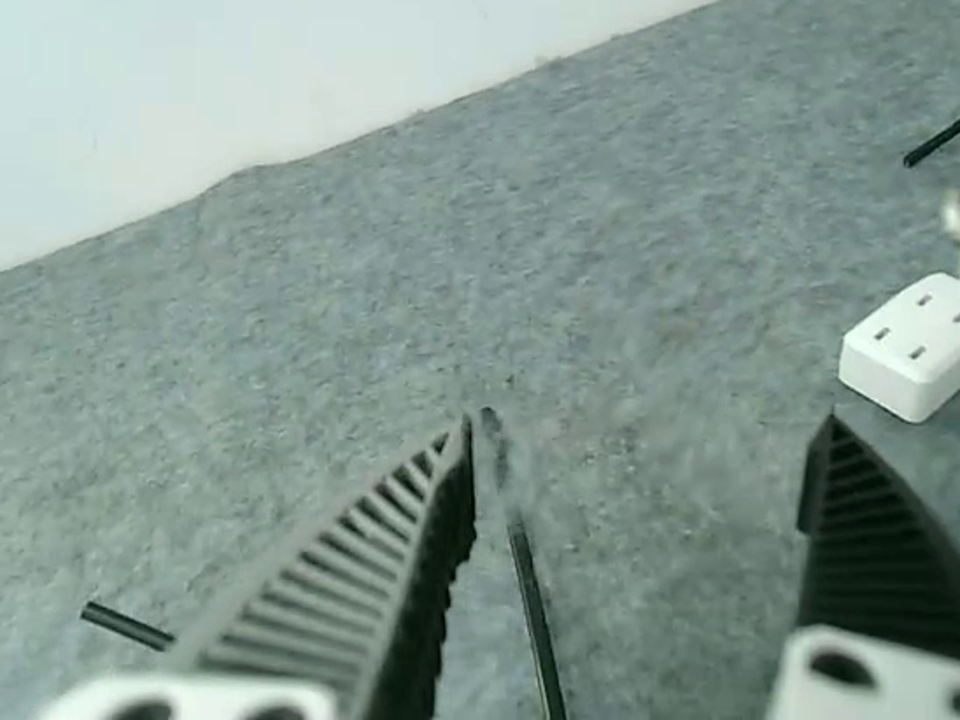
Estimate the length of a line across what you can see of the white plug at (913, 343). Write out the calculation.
Real span: about 3.3 cm
Edges: (881, 307), (957, 392)
Span in pixels = sqrt((957 - 881)^2 + (392 - 307)^2) = 114 px
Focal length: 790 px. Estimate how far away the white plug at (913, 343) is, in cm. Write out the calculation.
Distance = focal length * real span / span in pixels = 790 * 3.3 / 114 = 22.9 cm
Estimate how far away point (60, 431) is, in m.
0.35
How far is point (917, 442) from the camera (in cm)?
24.1
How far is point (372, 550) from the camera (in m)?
0.09
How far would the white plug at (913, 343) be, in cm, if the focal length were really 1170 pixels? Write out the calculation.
Distance = focal length * real span / span in pixels = 1170 * 3.3 / 114 = 33.9 cm
